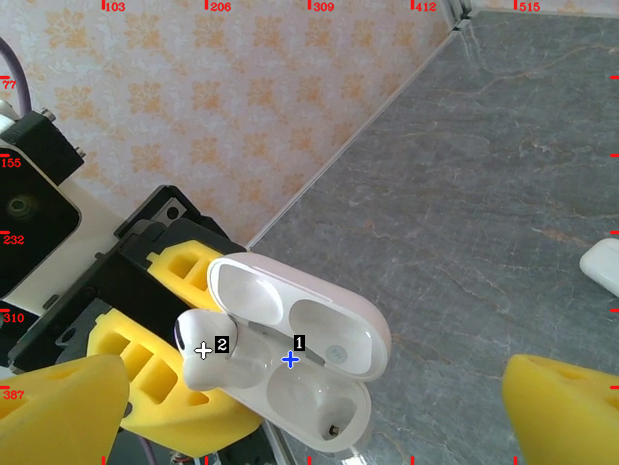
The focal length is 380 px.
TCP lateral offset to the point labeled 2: 3 centimeters to the left.
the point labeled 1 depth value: 11 centimeters.
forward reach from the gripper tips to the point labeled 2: 1 centimeter.
